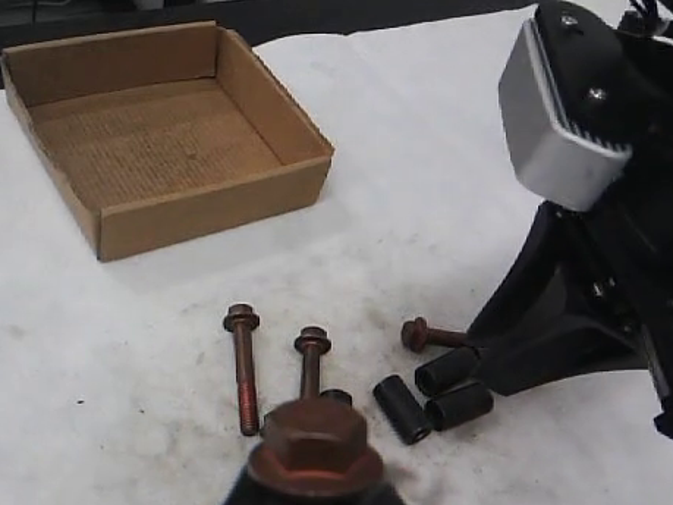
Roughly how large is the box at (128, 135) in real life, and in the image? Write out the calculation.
Real size ≈ 16.7 cm
Edge pixels: (42, 159), (287, 92)
Size in pixels = √((287 - 42)² + (159 - 92)²) = 254 px
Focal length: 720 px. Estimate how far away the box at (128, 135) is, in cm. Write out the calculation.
Distance = focal length × real size / size in pixels = 720 × 16.7 / 254 = 47.3 cm
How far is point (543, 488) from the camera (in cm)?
37.9
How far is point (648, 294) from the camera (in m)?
0.243
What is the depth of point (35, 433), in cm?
33.9
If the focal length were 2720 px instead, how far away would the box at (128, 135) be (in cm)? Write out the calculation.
Distance = focal length × real size / size in pixels = 2720 × 16.7 / 254 = 178.8 cm
